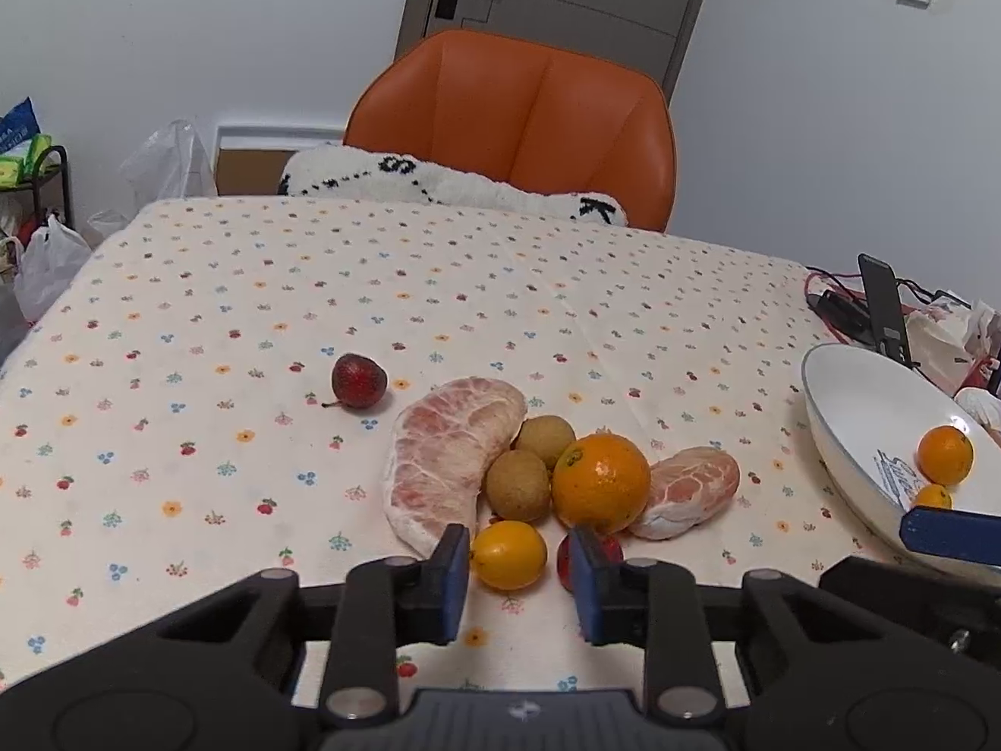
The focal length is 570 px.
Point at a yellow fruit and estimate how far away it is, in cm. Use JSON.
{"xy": [509, 555], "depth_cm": 18.3}
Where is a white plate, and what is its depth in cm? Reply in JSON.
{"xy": [871, 408], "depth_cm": 34.4}
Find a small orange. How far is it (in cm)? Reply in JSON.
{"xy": [943, 456], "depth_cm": 29.1}
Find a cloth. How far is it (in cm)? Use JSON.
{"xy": [340, 171], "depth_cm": 67.4}
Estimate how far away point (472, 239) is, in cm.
42.6
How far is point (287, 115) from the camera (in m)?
1.362
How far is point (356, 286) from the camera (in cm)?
33.0
